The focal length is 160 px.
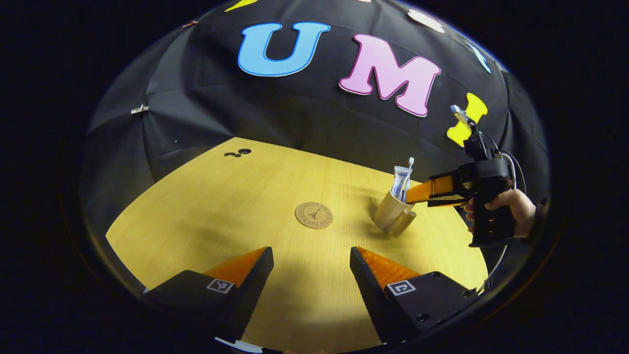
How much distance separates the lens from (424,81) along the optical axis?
35.8 centimetres

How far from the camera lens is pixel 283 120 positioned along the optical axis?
569 mm

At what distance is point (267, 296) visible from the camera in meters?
0.173

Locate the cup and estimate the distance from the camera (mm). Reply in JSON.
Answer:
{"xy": [393, 214], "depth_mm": 344}

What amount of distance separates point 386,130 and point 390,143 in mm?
67

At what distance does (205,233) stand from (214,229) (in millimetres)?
21

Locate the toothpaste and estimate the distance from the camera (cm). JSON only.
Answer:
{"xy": [399, 179], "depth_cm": 36.0}

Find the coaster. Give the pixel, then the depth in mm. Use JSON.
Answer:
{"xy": [314, 215], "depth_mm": 364}

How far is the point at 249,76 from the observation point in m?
0.424

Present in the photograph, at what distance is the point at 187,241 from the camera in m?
0.207

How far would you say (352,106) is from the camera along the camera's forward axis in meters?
0.499

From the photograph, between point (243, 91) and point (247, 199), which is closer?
point (247, 199)

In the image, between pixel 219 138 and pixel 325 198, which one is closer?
pixel 325 198

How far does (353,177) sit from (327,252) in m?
0.361

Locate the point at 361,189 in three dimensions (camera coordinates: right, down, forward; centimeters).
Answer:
(15.8, 3.3, 51.5)

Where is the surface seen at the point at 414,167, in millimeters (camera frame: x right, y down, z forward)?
(460, -66, 622)

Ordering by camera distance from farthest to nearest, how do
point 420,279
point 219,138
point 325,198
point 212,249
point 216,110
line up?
point 219,138, point 216,110, point 325,198, point 212,249, point 420,279

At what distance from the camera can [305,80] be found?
0.443 metres

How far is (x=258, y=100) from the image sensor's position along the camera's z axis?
0.505 metres

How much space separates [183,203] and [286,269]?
0.292 metres
